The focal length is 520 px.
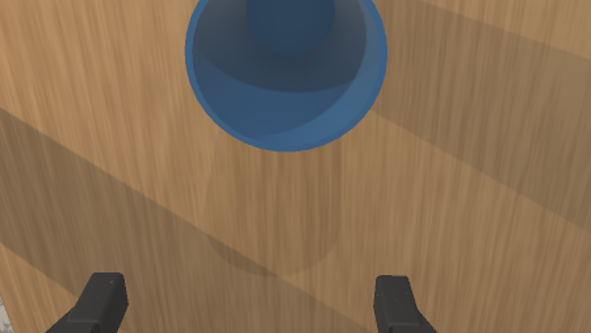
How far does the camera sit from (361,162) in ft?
1.132

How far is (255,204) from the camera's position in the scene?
36.1 cm

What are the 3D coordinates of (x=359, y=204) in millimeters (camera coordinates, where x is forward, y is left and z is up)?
(360, -44, -26)

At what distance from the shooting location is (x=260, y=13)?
29.6 cm

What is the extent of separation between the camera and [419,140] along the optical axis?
0.337 meters

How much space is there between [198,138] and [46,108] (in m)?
0.099

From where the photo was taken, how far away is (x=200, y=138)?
338 mm

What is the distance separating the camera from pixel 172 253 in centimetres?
38.2

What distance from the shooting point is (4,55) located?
313 millimetres

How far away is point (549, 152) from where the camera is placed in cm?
34.0

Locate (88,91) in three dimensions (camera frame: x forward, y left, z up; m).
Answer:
(0.323, 0.131, 0.047)
